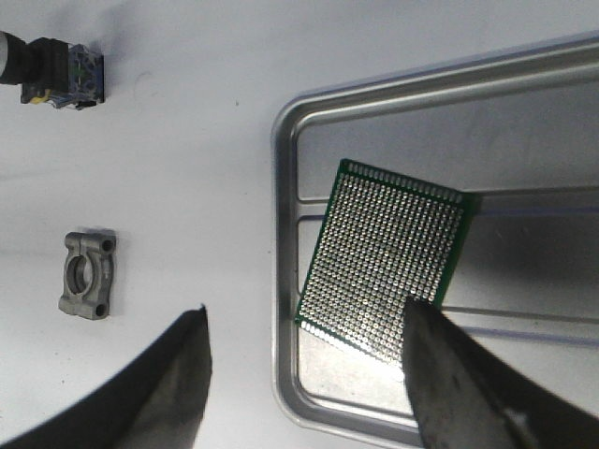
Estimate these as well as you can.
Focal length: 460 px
* **the silver-grey tray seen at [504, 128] horizontal side vs hand:** right
* **the silver-grey tray approach-axis distance ahead of gripper:** 7.5 cm
